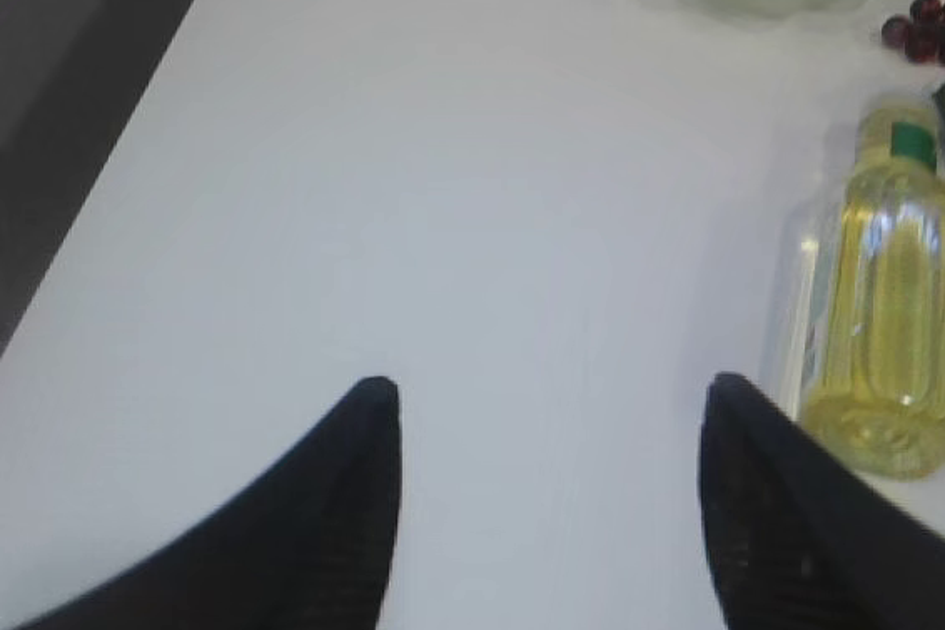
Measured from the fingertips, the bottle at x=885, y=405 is 26.1 cm away.
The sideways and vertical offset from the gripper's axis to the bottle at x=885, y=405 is 13.9 cm to the right and 12.0 cm down.
